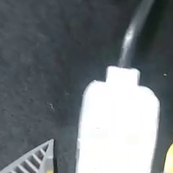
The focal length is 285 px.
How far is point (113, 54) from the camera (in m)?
0.13
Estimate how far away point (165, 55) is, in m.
0.12
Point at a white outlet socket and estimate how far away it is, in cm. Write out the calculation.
Pixel: (116, 140)
Opposite edges: (78, 130), (156, 140)
Apparent span = √((156 - 78)² + (140 - 130)²) = 79 px
Real span ≈ 3.1 cm
Depth = focal length × real span / apparent span = 285 × 3.1 / 79 = 11.2 cm
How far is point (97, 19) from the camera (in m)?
0.12
